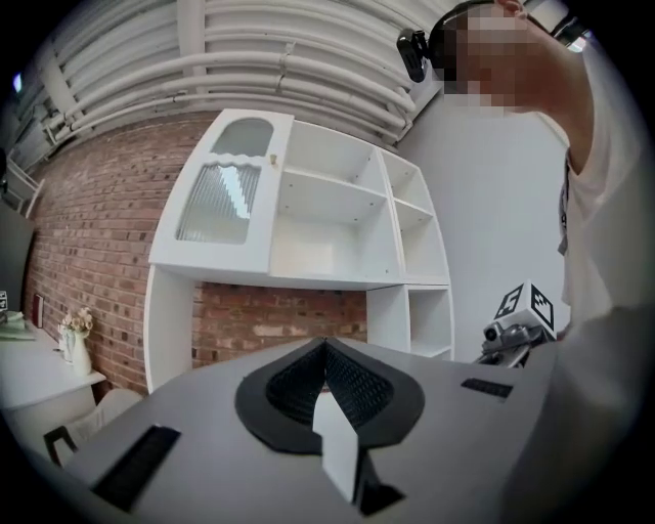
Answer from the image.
Q1. If you measured from the camera, how much farther would the spot at (289, 235) be than the arched top pane at pixel (246, 137)?
A1. 22.9 cm

Q2. What distance is there between the spot at (445, 267) and the small knob at pixel (273, 159)?
A2. 76.0 cm

Q3. Say which is nearer to the lens: the spot at (364, 238) or the small knob at pixel (273, 159).
A3. the small knob at pixel (273, 159)

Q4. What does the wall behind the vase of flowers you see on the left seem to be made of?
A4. It seems to be made of reddish brick.

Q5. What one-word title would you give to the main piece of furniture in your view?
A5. Cabinet

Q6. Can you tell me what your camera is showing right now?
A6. A wide fisheye view shows a gripper in front of a white cabinet with open shelves and a glass-paned door, with a person wearing a head-mounted device on the right and a vase of flowers on a white surface to the left.

